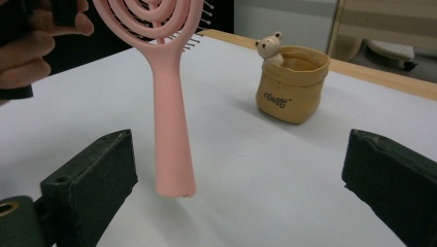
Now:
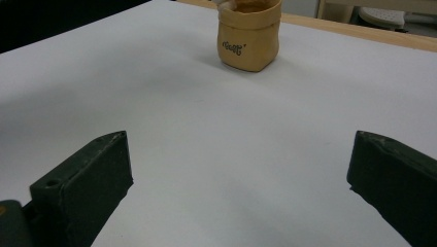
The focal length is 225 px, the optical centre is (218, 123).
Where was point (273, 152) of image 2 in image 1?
[333, 228]
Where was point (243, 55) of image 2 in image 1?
[287, 108]
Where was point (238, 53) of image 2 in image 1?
[282, 105]
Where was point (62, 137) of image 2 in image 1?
hidden
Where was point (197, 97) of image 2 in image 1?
[239, 150]
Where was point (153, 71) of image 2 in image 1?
[188, 115]
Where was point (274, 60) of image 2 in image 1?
[314, 112]
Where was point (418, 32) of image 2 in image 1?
[428, 65]
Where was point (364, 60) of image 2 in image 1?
[408, 117]
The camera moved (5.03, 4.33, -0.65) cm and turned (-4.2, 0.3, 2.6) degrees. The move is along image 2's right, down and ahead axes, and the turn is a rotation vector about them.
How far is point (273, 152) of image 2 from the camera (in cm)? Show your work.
In image 1: (333, 228)
Lens distortion: small
Without the rotation = (333, 228) rotated by (4.2, -0.3, -2.6) degrees = (332, 203)
Disparity in x = 332 − 273 = 59 px
Pixels from centre = 332 − 218 = 114 px
Depth = (focal length × move right − pixels from centre × move ahead) ÷ disparity = (225 × 5.03 − 114 × (-0.65)) ÷ 59 = (1131.75 − (-74.1)) ÷ 59 = 1205.85 ÷ 59 = 20.4 cm
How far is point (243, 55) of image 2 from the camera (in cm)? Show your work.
In image 1: (287, 108)
Lens distortion: small
Without the rotation = (287, 108) rotated by (4.2, -0.3, -2.6) degrees = (285, 88)
Disparity in x = 285 − 243 = 42 px
Pixels from centre = 285 − 218 = 67 px
Depth = (focal length × move right − pixels from centre × move ahead) ÷ disparity = (225 × 5.03 − 67 × (-0.65)) ÷ 42 = (1131.75 − (-43.55)) ÷ 42 = 1175.3 ÷ 42 = 28.0 cm
